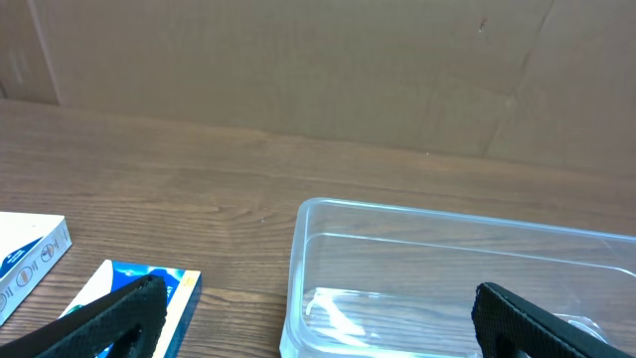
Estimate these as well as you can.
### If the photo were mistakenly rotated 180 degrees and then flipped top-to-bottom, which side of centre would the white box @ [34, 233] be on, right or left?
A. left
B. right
B. right

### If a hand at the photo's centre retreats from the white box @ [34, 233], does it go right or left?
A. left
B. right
B. right

